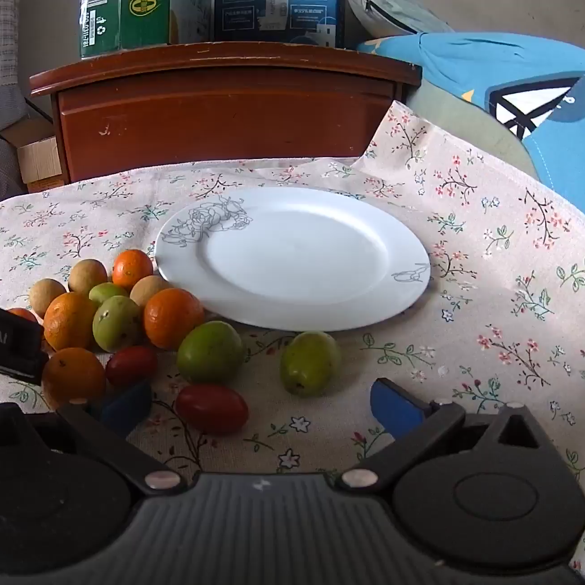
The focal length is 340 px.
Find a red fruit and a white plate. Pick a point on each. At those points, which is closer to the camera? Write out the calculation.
Red fruit: pixel (213, 409), depth ≈ 13.1 cm
White plate: pixel (291, 258), depth ≈ 24.3 cm
Depths: 13.1 < 24.3
Closer: red fruit
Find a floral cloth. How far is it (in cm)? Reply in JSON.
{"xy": [508, 321], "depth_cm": 19.5}
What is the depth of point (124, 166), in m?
0.38
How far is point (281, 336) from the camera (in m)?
0.18
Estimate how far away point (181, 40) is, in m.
0.32
